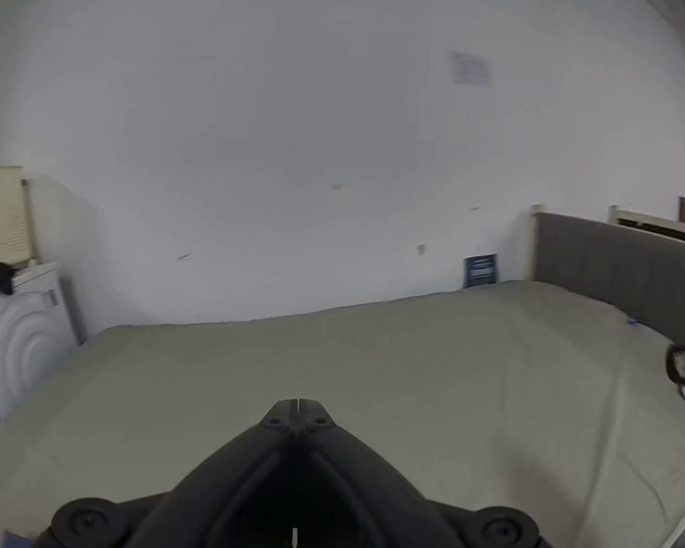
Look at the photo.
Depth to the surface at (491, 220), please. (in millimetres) 1280 mm.
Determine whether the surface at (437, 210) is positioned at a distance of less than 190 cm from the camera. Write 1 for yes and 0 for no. 1
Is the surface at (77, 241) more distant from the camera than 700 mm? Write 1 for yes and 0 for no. 1
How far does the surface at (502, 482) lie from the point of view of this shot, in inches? Somewhere near 14.6 in.
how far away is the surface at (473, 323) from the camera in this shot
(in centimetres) 92.6 cm.
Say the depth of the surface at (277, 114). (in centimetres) About 101.8 cm from the camera.
